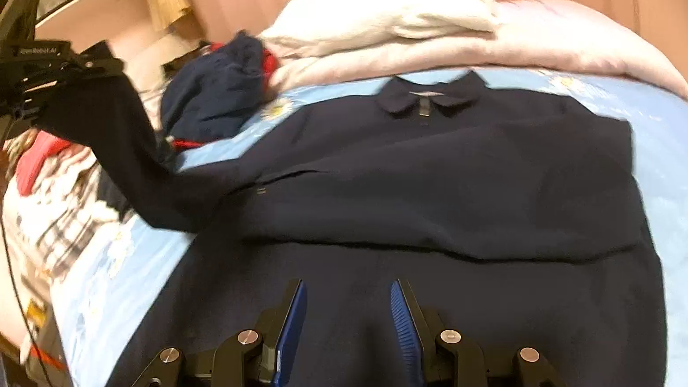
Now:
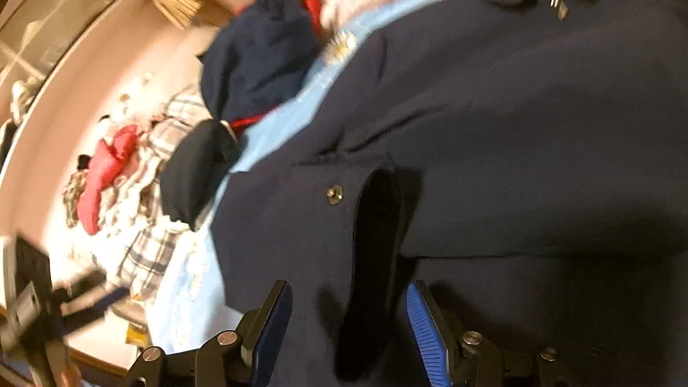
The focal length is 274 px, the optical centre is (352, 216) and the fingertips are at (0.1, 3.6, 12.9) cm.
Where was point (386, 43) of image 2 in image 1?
[307, 119]
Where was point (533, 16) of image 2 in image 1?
[406, 121]
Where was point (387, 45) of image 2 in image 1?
[307, 121]
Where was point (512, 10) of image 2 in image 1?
[392, 116]
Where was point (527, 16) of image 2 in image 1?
[401, 121]
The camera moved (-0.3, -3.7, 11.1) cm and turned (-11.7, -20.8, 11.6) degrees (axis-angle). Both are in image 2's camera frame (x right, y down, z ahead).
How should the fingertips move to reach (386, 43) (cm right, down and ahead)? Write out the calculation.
Same point in image 1: (307, 119)
Lens distortion: too large to triangulate
Estimated depth ≈ 23.3 cm
Right of the camera ≈ 3.5 cm
Down from the camera ≈ -17.4 cm
From the fingertips = (right, down, depth) - fingertips = (3.5, -17.4, 23.3) - (0.1, 3.6, 12.9) = (3.4, -21.0, 10.4) cm
Between the fingers? no
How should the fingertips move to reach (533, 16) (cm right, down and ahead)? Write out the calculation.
Same point in image 1: (406, 121)
Lens distortion: too large to triangulate
Estimated depth ≈ 14.3 cm
Right of the camera ≈ 15.2 cm
Down from the camera ≈ -16.8 cm
From the fingertips = (right, down, depth) - fingertips = (15.2, -16.8, 14.3) - (0.1, 3.6, 12.9) = (15.1, -20.4, 1.4) cm
Between the fingers? no
